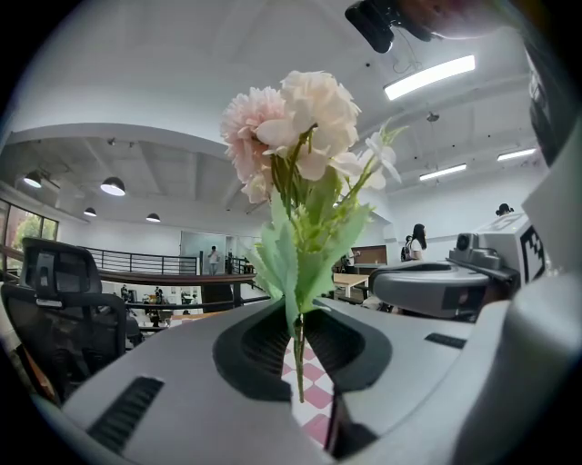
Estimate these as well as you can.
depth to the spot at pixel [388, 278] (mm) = 95
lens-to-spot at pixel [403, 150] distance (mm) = 2443
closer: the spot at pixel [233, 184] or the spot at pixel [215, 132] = spot at pixel [215, 132]
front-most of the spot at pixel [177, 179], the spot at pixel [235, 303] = spot at pixel [235, 303]
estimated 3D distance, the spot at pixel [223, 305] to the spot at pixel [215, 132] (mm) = 1520
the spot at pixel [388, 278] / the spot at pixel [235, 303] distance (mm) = 1185
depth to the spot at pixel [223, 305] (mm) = 940
